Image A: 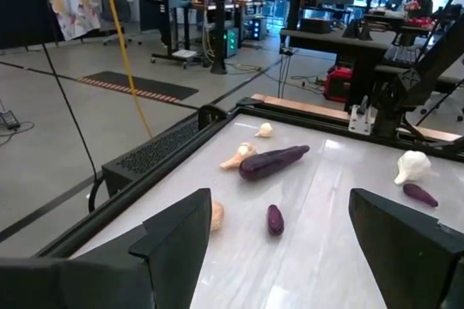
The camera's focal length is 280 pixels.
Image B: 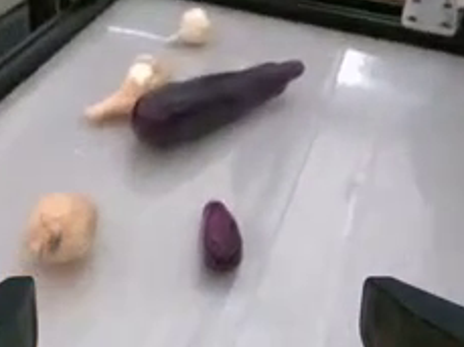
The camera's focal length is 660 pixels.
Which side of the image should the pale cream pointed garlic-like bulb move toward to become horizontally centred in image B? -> Right
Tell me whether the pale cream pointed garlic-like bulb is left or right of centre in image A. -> Right
